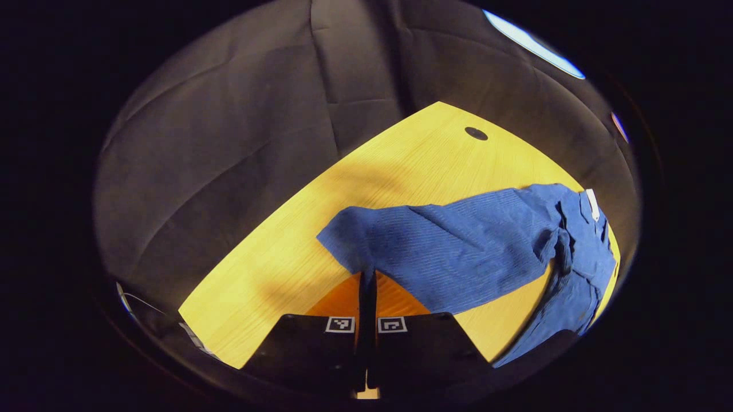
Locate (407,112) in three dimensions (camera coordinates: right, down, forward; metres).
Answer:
(0.148, -0.390, 0.555)

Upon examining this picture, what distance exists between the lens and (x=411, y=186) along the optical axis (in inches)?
9.27

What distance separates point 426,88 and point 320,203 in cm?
51.8

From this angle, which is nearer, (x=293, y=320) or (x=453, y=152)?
(x=293, y=320)

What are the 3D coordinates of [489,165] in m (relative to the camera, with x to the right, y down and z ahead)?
(0.226, -0.092, 0.271)

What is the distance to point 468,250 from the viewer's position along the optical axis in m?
0.17

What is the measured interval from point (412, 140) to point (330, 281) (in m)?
0.28

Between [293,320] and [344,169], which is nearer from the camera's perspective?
[293,320]

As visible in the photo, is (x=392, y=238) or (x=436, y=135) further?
(x=436, y=135)

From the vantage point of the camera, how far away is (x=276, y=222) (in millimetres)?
200

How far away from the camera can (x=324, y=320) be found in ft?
0.23

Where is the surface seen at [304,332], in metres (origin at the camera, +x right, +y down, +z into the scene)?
(-0.026, 0.059, 0.058)

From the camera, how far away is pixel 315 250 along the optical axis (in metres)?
0.18

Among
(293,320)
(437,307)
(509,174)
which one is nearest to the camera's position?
(293,320)

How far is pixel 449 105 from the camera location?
16.70 inches

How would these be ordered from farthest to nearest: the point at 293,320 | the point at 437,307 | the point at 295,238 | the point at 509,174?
the point at 509,174 → the point at 295,238 → the point at 437,307 → the point at 293,320

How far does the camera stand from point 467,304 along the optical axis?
137 mm

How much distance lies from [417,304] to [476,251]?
0.403ft

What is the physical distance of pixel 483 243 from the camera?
174 millimetres

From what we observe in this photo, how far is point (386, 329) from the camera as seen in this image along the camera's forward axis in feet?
0.21

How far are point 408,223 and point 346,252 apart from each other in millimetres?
73

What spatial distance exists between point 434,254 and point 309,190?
0.570ft

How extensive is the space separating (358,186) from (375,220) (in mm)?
65
